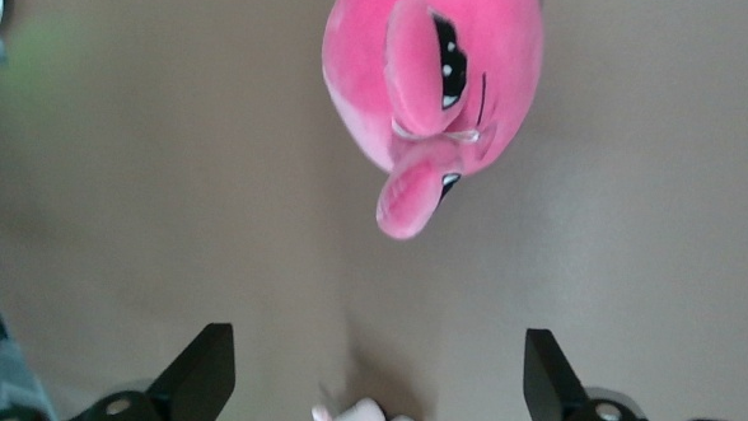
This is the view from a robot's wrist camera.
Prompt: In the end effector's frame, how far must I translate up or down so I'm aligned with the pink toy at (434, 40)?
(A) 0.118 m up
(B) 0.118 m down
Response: A

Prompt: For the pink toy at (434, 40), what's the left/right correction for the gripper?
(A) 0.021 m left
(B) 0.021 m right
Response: B

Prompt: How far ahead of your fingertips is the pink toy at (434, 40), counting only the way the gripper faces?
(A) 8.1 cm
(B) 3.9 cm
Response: A

